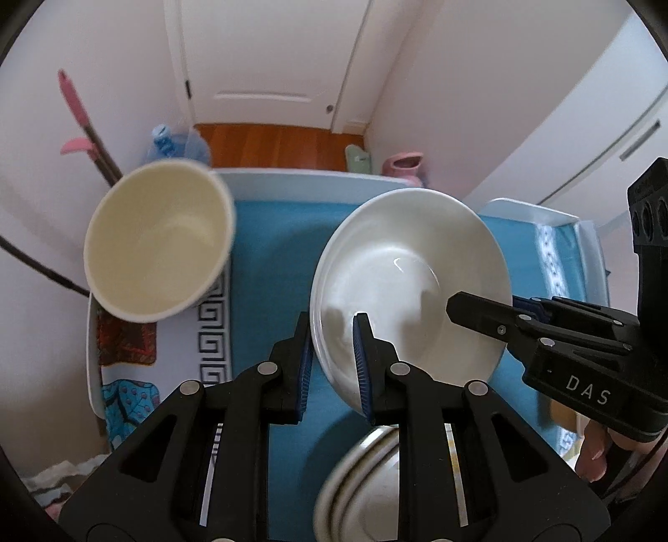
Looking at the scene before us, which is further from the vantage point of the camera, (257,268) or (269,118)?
(269,118)

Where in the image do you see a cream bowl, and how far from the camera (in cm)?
(158,242), 17.5 cm

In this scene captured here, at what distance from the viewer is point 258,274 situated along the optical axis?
192 mm

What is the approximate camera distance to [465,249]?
0.492ft

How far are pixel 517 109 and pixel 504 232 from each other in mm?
294

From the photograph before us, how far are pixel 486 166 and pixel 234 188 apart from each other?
480mm

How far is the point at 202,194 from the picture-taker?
17.1cm

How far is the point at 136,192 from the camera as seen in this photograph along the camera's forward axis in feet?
0.496

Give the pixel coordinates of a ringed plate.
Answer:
(362, 479)

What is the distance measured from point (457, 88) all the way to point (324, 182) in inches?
22.77

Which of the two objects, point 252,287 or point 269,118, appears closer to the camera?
point 252,287

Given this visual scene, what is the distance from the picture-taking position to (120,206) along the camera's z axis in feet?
0.470

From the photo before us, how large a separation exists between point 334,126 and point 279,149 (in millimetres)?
343

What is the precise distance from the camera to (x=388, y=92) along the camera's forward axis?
3.139 ft

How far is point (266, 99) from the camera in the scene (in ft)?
3.551

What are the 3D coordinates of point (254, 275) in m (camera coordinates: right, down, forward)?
(-0.059, 0.013, 0.192)

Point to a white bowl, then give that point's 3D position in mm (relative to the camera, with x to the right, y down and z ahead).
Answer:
(408, 284), at (52, 17, 160)

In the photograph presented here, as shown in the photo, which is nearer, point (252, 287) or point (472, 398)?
point (472, 398)

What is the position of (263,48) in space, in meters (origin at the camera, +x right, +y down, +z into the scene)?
(-0.287, -0.913, 0.801)

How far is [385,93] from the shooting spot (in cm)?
98.6
